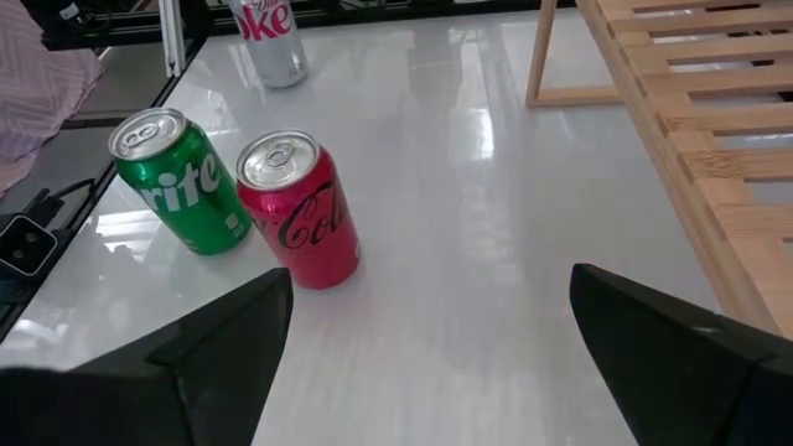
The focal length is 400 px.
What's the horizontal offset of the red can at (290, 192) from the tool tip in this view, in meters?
left 0.07 m
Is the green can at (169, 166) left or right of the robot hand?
left
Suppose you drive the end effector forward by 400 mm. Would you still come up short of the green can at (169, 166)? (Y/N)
N
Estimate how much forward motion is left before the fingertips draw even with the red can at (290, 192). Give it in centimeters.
approximately 14 cm
